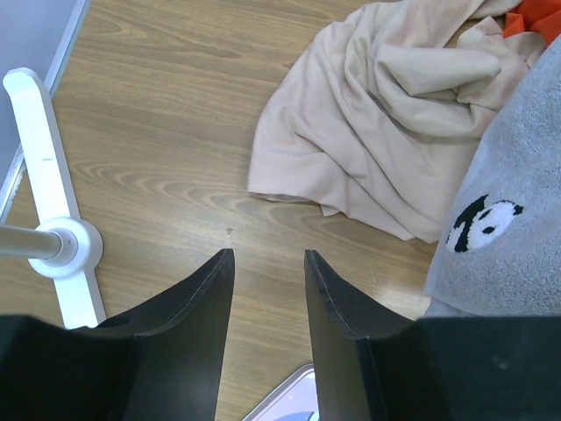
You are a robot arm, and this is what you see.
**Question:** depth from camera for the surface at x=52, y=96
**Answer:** 0.364 meters

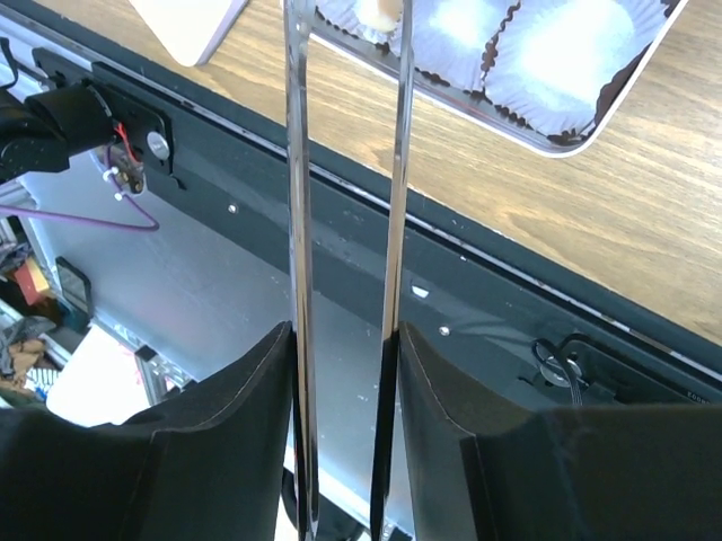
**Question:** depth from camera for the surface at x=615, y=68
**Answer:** 0.215 meters

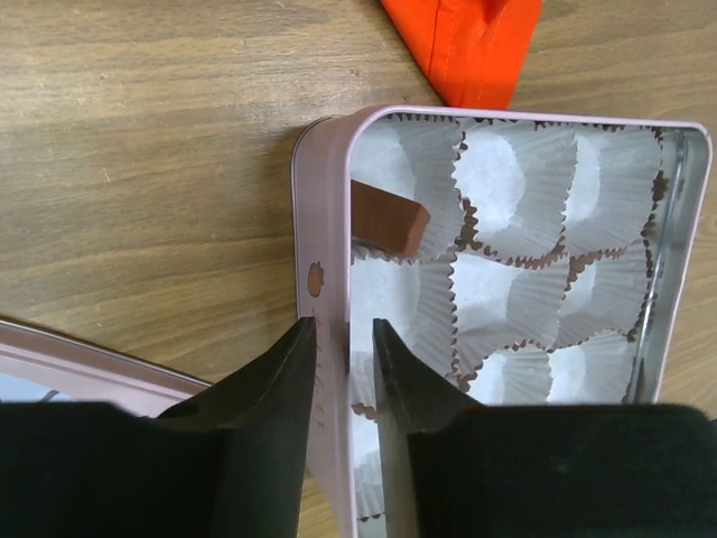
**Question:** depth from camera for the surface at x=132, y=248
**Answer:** 0.163 meters

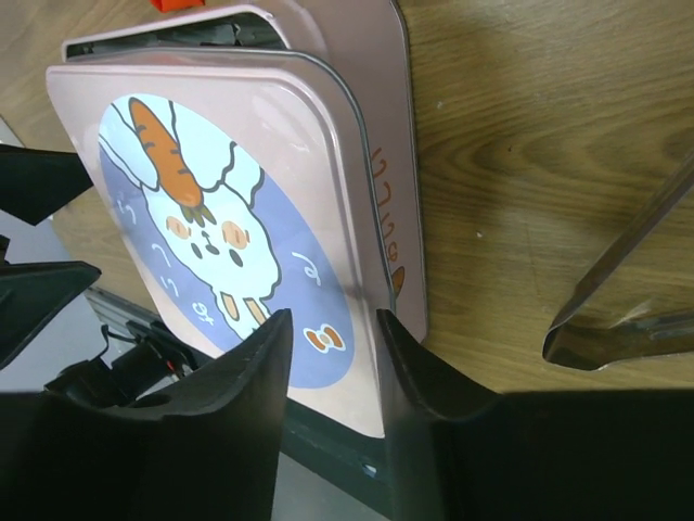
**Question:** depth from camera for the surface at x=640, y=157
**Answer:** 0.130 meters

